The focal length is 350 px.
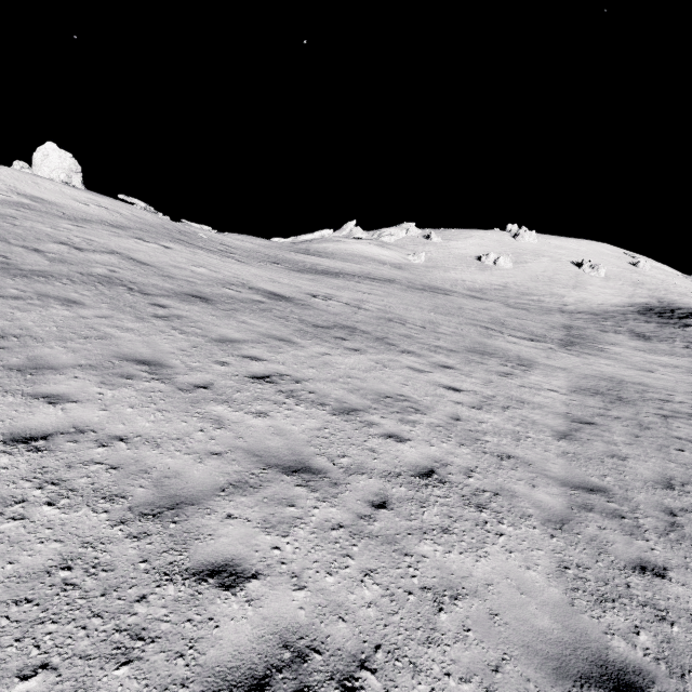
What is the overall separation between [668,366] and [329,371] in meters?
24.3

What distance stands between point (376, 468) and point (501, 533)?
6.67ft

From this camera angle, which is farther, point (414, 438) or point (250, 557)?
point (414, 438)

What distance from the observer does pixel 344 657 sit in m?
3.06

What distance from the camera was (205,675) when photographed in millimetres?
2717

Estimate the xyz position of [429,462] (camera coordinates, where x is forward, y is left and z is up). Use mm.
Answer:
(6426, -1556, -2159)

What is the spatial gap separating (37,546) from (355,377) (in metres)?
6.92

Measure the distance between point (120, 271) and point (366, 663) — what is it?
14.4 metres

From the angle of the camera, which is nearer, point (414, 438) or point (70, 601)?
point (70, 601)

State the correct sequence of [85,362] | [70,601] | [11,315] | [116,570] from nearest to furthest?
[70,601]
[116,570]
[85,362]
[11,315]

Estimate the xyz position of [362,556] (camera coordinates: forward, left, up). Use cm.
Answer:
(412, -20, -250)

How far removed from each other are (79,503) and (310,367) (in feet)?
19.4

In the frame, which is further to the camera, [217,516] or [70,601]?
[217,516]

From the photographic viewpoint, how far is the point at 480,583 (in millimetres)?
4148

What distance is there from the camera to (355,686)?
2.88 meters

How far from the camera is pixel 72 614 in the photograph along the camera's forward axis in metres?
2.89

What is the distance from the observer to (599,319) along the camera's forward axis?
143 feet

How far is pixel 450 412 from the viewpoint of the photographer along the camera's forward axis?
28.7 ft

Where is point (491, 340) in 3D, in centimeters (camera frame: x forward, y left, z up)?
(1853, -779, 32)

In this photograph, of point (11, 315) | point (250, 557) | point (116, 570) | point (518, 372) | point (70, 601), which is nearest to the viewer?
point (70, 601)

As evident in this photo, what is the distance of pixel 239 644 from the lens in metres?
2.96

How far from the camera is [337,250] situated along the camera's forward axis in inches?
2657

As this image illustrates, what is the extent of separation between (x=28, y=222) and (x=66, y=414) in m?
18.3
